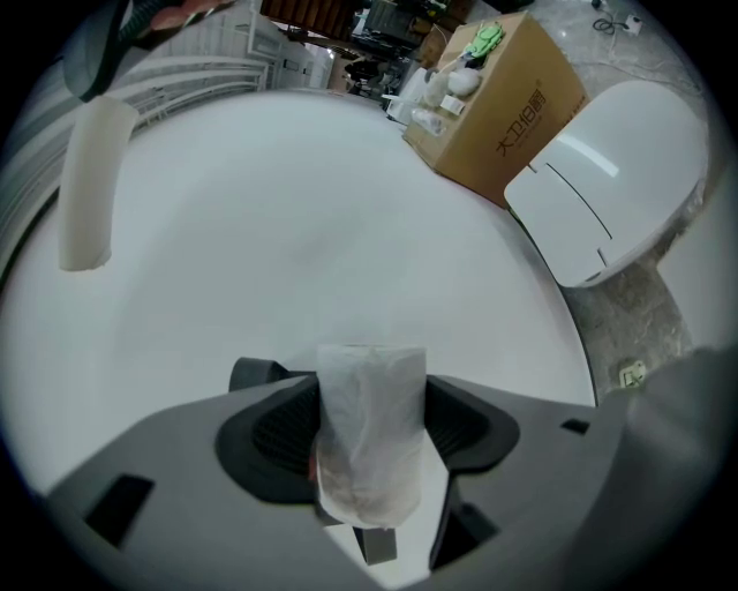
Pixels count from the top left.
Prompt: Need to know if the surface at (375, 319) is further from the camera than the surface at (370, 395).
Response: yes

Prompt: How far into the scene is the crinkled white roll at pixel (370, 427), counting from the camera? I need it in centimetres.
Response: about 7.3 centimeters

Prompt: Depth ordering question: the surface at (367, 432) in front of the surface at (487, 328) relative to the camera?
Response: yes

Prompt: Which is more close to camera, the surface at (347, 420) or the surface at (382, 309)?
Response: the surface at (347, 420)

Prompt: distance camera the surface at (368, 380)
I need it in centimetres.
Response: about 7.4 centimeters

